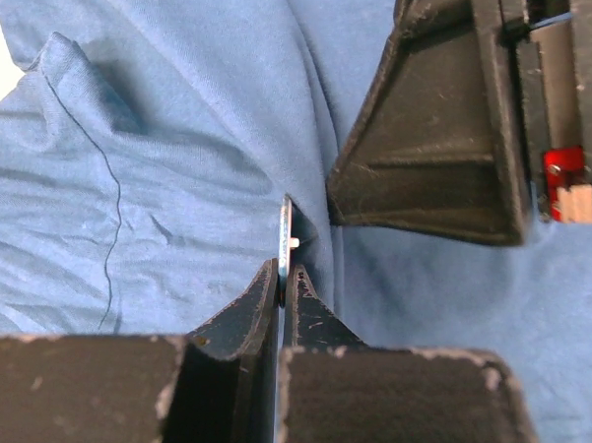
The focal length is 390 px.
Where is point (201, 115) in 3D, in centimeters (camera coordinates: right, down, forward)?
(-4.7, -5.2, 19.2)

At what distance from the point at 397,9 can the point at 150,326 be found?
17.6 centimetres

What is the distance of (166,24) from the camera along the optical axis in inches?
6.30

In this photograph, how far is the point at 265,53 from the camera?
163mm

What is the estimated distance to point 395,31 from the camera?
98mm

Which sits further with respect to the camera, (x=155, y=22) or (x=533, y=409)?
(x=533, y=409)

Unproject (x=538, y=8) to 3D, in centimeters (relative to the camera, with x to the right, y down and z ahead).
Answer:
(5.0, -4.4, 7.8)

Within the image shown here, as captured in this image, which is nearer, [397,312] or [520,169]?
[520,169]

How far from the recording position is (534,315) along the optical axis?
0.657 ft

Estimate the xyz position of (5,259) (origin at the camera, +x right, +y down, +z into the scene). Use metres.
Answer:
(-0.145, 0.019, 0.192)

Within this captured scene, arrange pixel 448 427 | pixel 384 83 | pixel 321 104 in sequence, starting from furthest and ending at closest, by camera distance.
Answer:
pixel 321 104 → pixel 384 83 → pixel 448 427

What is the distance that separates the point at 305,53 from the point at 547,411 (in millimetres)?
224

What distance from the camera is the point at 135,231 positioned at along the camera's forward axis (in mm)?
193

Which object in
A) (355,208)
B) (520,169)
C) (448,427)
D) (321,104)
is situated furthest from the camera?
(321,104)

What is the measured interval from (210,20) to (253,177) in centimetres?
7.2

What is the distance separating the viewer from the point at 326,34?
193 mm

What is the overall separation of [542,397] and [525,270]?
7.0 centimetres

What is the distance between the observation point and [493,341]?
0.657 ft

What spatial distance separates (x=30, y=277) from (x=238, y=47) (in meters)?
0.152

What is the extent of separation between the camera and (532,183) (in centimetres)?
9.2

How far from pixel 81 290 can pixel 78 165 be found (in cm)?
6.2

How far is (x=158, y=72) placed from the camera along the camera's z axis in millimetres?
192

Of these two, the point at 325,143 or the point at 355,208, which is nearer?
the point at 355,208
